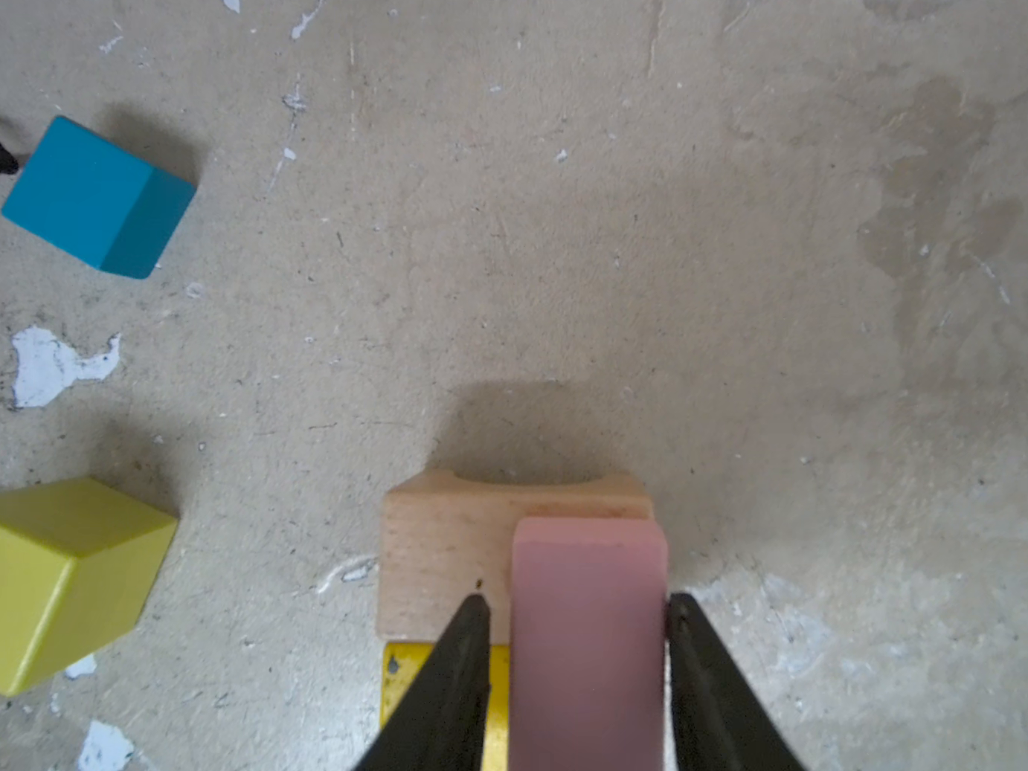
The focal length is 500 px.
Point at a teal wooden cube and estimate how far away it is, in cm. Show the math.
Pixel: (95, 195)
Opposite edges: (70, 254), (124, 151)
Span in pixels = sqrt((124 - 70)^2 + (254 - 151)^2) = 116 px
True span ≈ 2.8 cm
Distance = focal length * true span / span in pixels = 500 * 2.8 / 116 = 12.1 cm
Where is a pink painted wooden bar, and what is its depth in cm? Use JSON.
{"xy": [586, 653], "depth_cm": 9.2}
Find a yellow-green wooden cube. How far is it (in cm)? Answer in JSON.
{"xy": [26, 585], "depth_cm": 10.7}
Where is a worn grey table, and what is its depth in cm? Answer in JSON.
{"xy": [869, 244], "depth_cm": 14.5}
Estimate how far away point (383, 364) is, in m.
0.141
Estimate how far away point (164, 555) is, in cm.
13.6
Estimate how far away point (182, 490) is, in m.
0.138
